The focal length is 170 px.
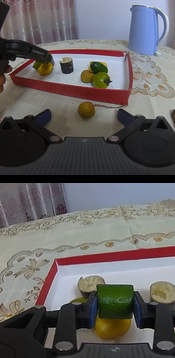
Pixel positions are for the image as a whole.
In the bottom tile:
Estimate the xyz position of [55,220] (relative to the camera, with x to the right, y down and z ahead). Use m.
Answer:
(-0.109, -0.160, 0.546)

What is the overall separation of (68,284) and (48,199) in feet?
3.494

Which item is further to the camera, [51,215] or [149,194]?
[51,215]

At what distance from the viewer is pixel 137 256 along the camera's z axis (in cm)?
26.6

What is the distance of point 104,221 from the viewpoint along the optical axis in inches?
18.56

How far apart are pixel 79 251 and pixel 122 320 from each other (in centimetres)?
20.8

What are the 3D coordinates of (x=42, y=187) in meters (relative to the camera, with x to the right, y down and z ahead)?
(-0.342, -0.577, 1.105)

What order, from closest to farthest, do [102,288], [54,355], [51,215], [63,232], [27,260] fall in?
1. [54,355]
2. [102,288]
3. [27,260]
4. [63,232]
5. [51,215]

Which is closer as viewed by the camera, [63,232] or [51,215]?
[63,232]

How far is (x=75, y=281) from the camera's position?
0.281 m

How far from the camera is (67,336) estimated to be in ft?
0.235

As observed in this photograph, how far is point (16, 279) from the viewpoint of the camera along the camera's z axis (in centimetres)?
32.2

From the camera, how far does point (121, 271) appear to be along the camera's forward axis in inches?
10.94

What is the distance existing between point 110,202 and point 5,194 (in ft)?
2.343

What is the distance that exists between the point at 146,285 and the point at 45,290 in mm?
145

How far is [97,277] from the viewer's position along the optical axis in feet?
0.751

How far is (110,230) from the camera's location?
0.420 meters
